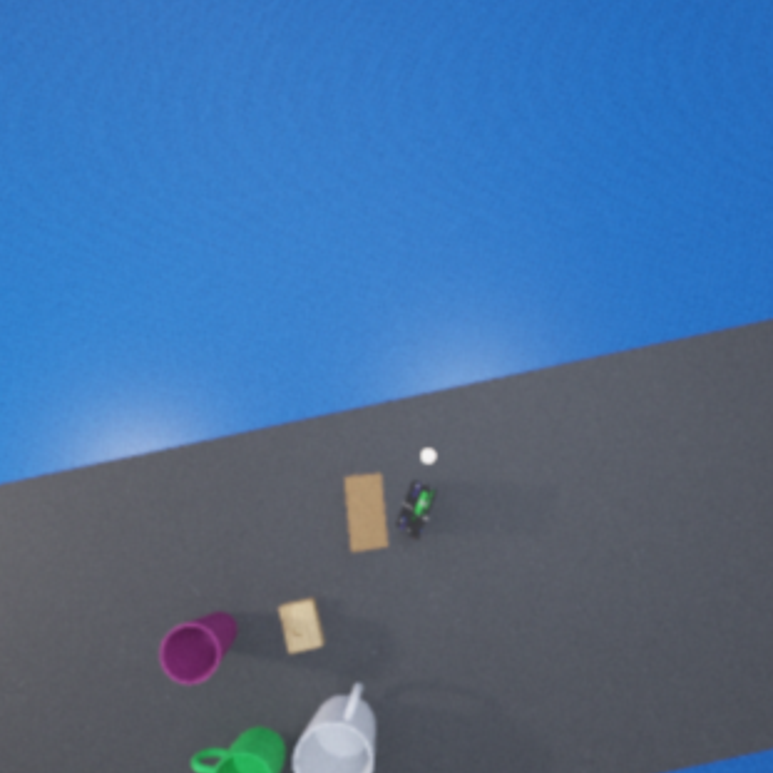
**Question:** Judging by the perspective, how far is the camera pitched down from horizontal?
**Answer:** approx. 82°

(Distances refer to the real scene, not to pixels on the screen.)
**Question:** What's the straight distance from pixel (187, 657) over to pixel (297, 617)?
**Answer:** approx. 5.8in

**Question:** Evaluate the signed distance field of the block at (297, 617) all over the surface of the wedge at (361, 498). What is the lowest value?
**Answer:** approx. 3.4in

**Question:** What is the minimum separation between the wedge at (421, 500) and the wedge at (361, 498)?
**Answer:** approx. 0.5in

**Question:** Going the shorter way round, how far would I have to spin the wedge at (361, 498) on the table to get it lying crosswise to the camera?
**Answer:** approx. 85°

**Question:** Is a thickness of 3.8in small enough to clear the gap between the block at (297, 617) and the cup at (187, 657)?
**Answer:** no

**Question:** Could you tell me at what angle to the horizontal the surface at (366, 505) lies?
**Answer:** approx. 24°

